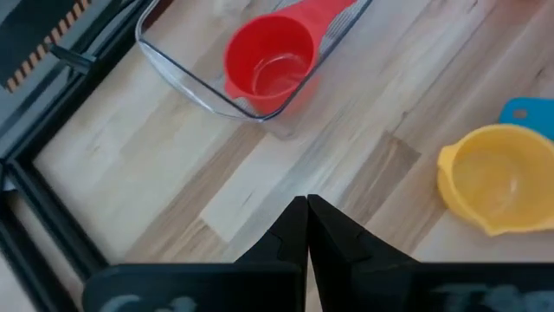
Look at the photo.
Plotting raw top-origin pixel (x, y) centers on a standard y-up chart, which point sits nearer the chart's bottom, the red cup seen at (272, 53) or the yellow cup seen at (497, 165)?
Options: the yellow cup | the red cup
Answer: the red cup
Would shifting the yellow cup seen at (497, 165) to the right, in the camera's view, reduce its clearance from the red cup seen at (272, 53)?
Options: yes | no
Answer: no
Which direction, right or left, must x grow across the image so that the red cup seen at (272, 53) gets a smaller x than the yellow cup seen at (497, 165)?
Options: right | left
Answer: right
